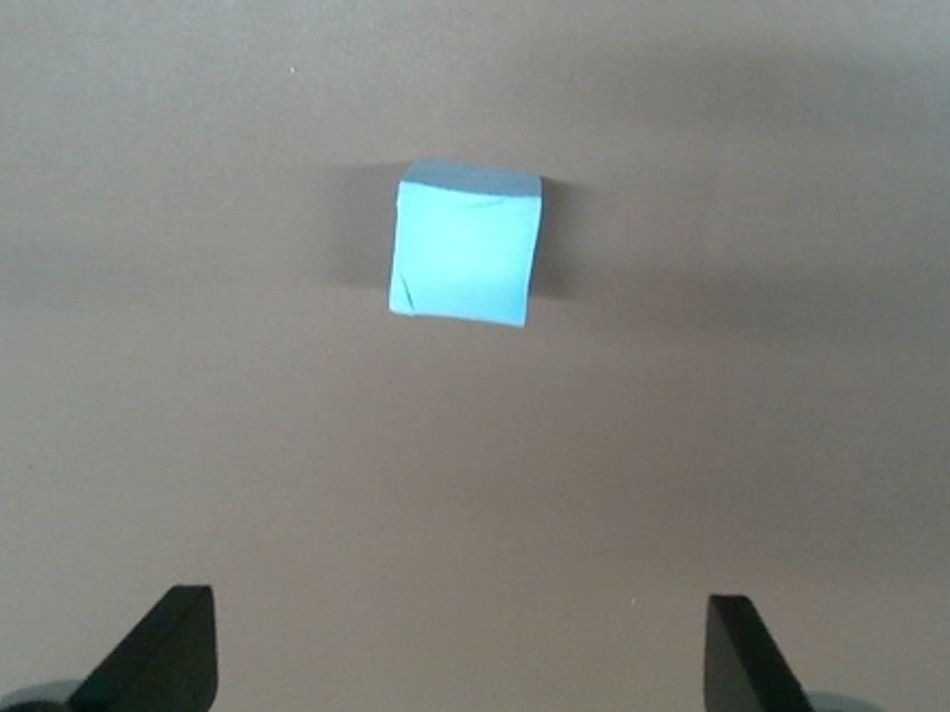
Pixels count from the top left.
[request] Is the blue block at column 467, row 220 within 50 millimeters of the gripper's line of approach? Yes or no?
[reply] No.
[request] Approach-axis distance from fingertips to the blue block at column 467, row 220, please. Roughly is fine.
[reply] 21 centimeters.
